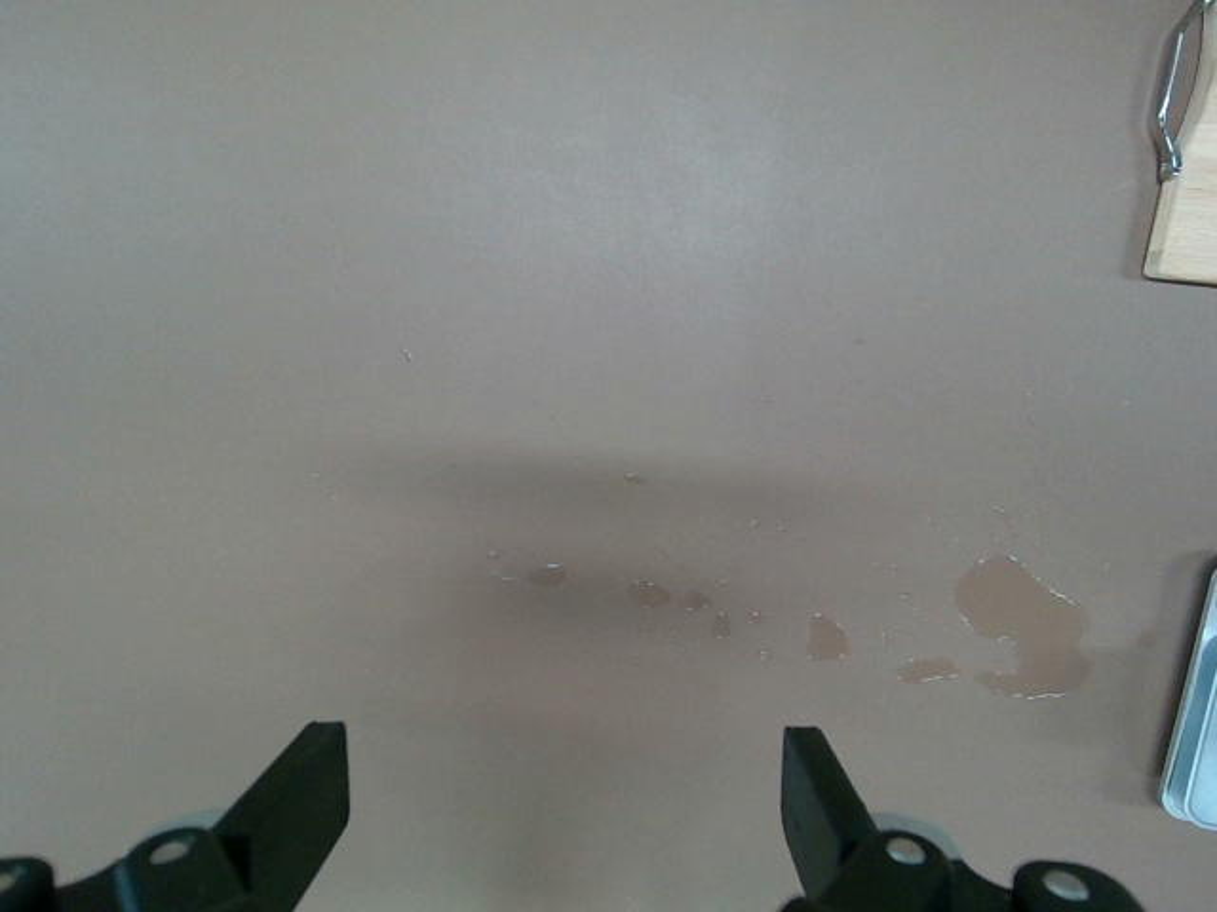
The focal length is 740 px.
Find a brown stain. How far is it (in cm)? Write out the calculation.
Location: (1008, 607)
Edge pixels: (988, 637), (1085, 610)
Size in the image = √((1085 − 988)² + (637 − 610)²) = 101 px
Actual size ≈ 7.1 cm
Distance from the camera = focal length × actual size ÷ size in the image = 740 × 7.1 ÷ 101 = 52.0 cm
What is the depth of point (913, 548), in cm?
52.4
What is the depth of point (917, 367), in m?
0.499
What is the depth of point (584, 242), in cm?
48.9
